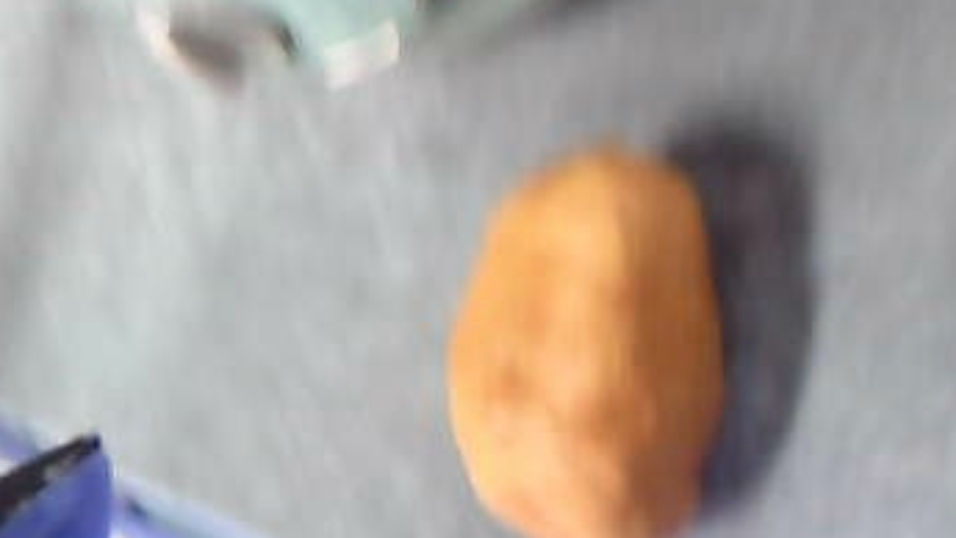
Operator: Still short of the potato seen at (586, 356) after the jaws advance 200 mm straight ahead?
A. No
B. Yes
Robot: A
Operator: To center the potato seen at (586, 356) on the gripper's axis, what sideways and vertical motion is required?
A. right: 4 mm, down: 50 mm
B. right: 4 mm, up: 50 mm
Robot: A
